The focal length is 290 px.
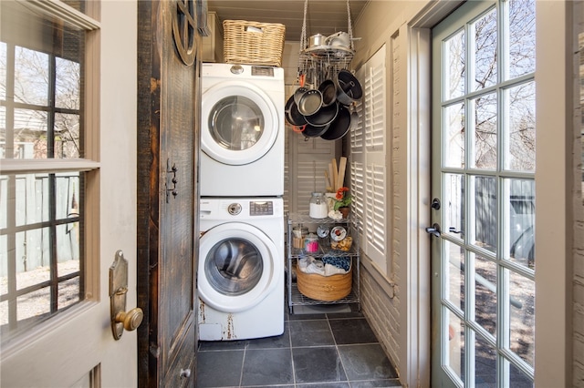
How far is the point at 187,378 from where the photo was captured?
1.21 m

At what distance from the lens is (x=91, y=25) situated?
1.70 feet

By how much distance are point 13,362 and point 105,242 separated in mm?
220

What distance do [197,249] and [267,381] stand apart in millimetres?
947

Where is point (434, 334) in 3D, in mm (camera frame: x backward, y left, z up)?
(-1522, -740, -731)

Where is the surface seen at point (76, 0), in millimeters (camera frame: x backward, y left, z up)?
(-501, 368, 331)

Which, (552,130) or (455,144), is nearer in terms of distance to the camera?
(552,130)

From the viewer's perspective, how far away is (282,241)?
2.05m

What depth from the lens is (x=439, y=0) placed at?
1.26m

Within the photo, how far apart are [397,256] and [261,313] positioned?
1.00 meters

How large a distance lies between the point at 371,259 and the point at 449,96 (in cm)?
120

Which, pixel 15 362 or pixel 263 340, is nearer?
pixel 15 362

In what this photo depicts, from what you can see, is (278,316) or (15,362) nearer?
(15,362)

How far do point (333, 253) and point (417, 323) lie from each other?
0.93m

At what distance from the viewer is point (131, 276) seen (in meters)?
0.65

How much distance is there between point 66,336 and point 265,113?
1742mm

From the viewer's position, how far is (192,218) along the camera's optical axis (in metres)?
1.20

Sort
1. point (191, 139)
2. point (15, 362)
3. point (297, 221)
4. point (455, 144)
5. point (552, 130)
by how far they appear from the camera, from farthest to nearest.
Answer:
point (297, 221) > point (455, 144) > point (191, 139) > point (552, 130) > point (15, 362)

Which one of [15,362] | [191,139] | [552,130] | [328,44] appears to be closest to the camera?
[15,362]

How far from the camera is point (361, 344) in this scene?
2.00 metres

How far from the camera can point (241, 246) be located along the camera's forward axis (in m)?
2.10

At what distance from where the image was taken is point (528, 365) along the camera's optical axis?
3.18 ft

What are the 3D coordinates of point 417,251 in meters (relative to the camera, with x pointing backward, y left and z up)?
(-1.54, -0.66, -0.30)
